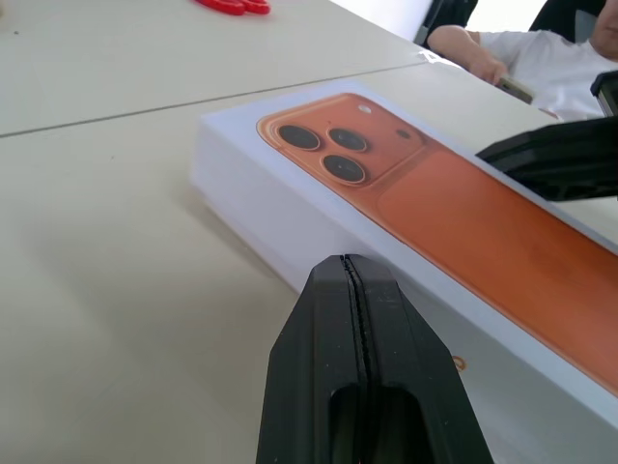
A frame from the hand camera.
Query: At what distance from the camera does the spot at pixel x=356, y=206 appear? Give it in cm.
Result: I'd estimate 11.2 centimetres.
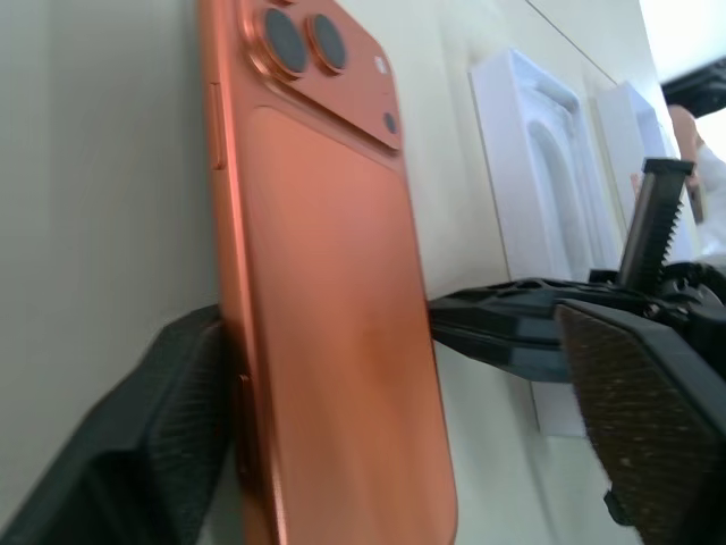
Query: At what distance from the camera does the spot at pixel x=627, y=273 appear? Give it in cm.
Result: I'd estimate 16.1 centimetres.
